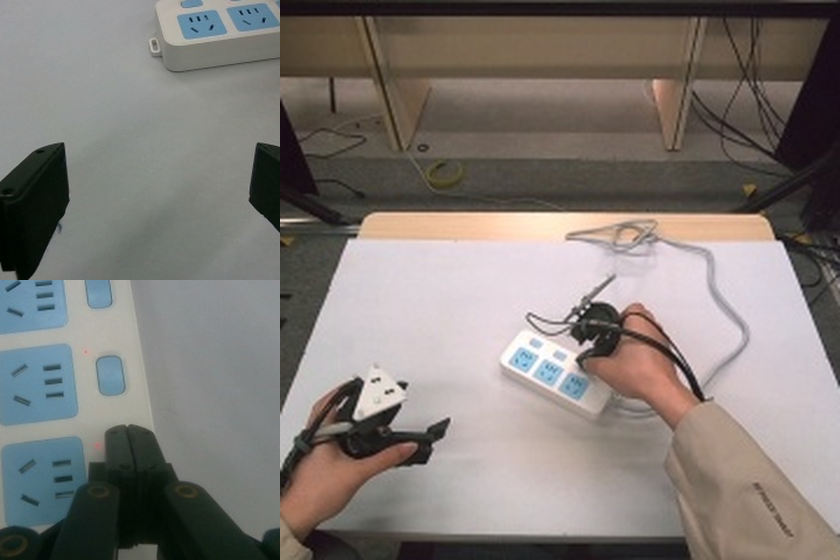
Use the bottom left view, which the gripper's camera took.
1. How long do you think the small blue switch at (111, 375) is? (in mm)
18 millimetres.
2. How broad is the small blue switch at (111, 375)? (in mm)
11 millimetres.
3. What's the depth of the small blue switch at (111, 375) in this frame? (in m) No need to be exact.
0.12 metres.
